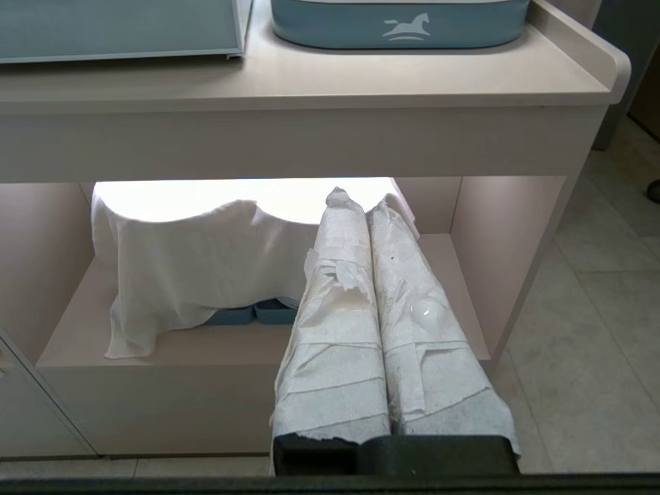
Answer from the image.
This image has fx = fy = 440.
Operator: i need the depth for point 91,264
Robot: 98.9 cm
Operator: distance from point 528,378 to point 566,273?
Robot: 45.9 cm
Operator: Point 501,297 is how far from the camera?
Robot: 75.6 cm
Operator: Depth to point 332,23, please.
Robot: 54.4 cm
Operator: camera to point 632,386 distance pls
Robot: 122.4 cm
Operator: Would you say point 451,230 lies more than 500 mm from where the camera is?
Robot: Yes
